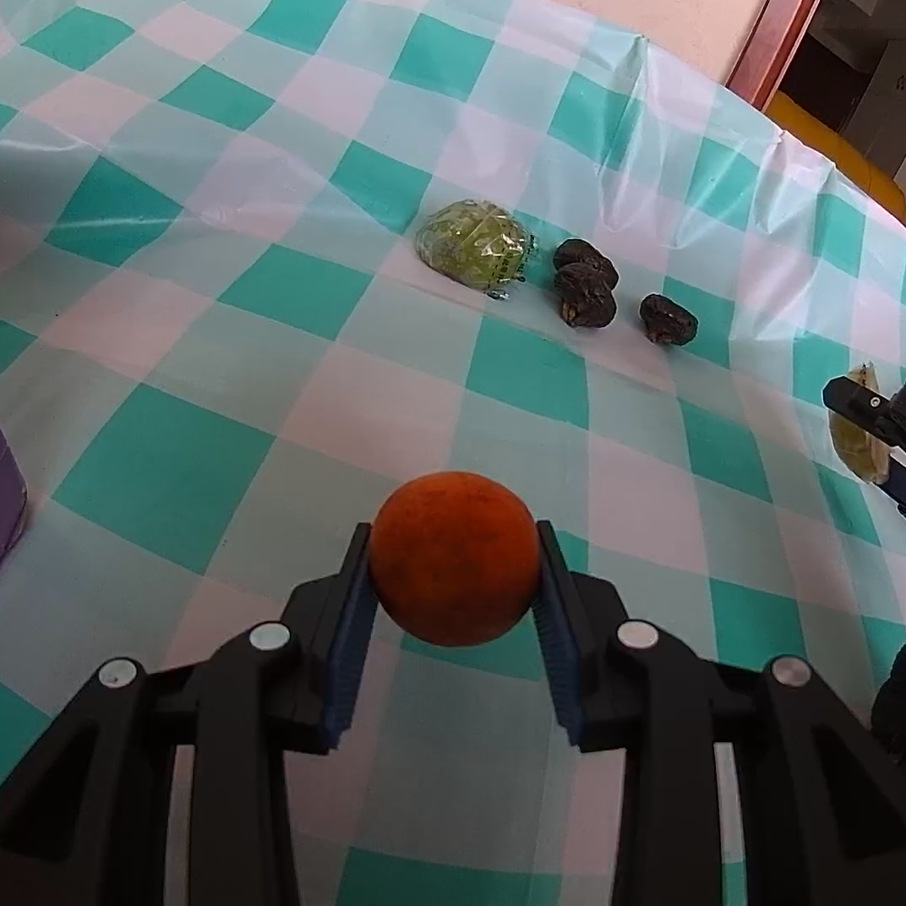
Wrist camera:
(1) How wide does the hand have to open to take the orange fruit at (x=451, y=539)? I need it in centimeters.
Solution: 3.3 cm
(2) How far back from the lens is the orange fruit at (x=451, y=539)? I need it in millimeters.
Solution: 94 mm
